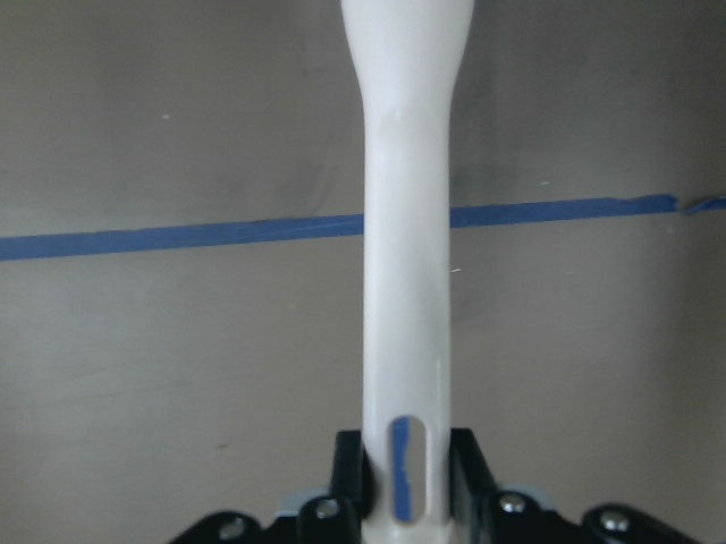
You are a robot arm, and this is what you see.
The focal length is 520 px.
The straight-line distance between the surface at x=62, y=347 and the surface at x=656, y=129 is 12.2 inches.
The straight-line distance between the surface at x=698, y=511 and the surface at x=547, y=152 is 10.4 inches.
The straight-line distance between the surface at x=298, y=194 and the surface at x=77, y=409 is 5.9 inches.
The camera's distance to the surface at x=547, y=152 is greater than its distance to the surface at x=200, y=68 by 1.5 inches.
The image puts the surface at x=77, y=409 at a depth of 9.9 inches.
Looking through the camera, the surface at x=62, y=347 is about 9.6 inches away.
